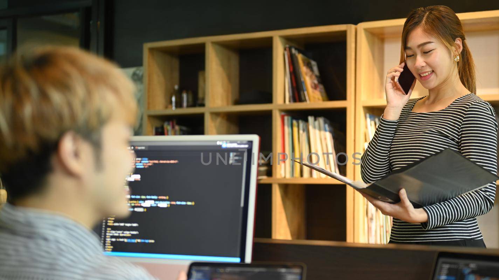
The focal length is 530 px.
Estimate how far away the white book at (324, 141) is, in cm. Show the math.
Opposite edges: (322, 117), (327, 170)
Physical span: about 29.4 cm
Span in pixels = sqrt((327 - 322)^2 + (170 - 117)^2) = 53 px
Distance from the camera = focal length * physical span / span in pixels = 530 * 29.4 / 53 = 294.0 cm
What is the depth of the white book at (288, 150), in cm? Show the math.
Opposite edges: (287, 115), (289, 177)
Physical span: about 35.1 cm
Span in pixels = sqrt((289 - 287)^2 + (177 - 115)^2) = 62 px
Distance from the camera = focal length * physical span / span in pixels = 530 * 35.1 / 62 = 300.0 cm
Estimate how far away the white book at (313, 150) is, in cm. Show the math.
Opposite edges: (311, 116), (314, 177)
Physical span: about 34.3 cm
Span in pixels = sqrt((314 - 311)^2 + (177 - 116)^2) = 61 px
Distance from the camera = focal length * physical span / span in pixels = 530 * 34.3 / 61 = 298.0 cm
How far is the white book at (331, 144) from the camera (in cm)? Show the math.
Opposite edges: (327, 120), (335, 172)
Physical span: about 29.2 cm
Span in pixels = sqrt((335 - 327)^2 + (172 - 120)^2) = 53 px
Distance from the camera = focal length * physical span / span in pixels = 530 * 29.2 / 53 = 292.0 cm
